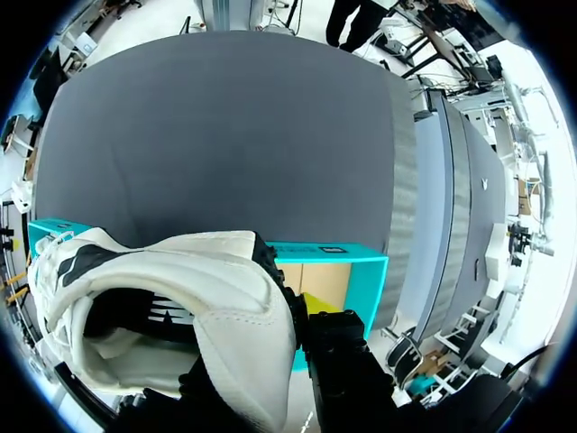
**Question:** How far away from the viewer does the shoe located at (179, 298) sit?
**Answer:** Somewhere near 6.5 centimeters.

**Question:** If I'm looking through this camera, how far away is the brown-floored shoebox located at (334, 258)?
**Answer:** Close to 34.3 centimeters.

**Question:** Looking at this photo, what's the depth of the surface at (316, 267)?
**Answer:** I'd estimate 48.0 centimeters.

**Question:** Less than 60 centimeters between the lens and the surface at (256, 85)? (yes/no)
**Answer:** yes

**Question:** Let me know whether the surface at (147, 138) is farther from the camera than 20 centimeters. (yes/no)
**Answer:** yes

